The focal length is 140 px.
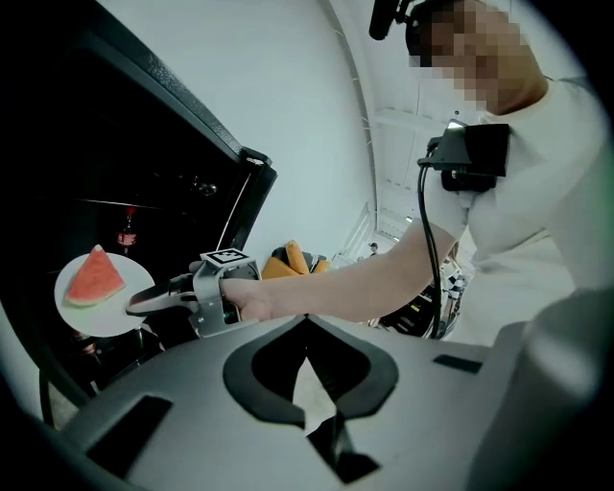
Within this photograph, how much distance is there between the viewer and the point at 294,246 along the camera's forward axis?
131.9cm

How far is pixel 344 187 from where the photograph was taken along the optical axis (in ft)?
6.19

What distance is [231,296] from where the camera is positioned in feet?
0.52

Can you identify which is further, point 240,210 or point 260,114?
point 260,114

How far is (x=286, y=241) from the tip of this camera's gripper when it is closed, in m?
1.38

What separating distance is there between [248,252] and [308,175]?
0.86 metres

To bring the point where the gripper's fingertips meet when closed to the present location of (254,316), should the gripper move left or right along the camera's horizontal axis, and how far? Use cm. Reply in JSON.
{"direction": "left", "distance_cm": 7.0}

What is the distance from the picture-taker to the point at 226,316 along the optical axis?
0.478 ft

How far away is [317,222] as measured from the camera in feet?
5.85

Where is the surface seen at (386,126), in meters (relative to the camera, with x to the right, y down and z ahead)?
(1.021, -1.549, 1.436)

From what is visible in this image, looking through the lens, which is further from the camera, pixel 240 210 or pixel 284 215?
pixel 284 215

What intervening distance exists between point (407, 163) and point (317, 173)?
167.5 centimetres

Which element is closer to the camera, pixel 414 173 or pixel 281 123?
pixel 281 123

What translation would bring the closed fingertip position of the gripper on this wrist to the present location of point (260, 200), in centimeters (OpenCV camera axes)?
(-11.1, -14.9, 19.1)

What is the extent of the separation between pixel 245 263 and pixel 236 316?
3.09 inches

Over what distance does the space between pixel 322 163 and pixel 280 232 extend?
798 millimetres

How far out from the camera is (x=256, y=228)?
1.10 metres

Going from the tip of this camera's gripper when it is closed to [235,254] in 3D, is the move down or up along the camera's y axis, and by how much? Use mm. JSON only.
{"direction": "up", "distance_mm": 37}

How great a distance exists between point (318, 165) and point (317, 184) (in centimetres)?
19.6

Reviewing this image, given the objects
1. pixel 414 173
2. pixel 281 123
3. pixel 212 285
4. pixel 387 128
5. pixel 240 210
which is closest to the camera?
pixel 212 285

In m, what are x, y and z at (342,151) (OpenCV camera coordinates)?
(0.397, -1.060, 1.447)

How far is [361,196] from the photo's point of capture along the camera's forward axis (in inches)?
98.96

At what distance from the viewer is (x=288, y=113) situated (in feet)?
2.56

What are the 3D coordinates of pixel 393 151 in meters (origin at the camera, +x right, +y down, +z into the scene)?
(1.313, -1.419, 1.799)

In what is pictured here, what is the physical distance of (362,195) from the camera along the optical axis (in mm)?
2545

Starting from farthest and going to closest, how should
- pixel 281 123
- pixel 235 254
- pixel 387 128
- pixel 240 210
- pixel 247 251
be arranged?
pixel 387 128 > pixel 247 251 > pixel 281 123 > pixel 240 210 > pixel 235 254

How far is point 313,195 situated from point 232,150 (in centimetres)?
130.6
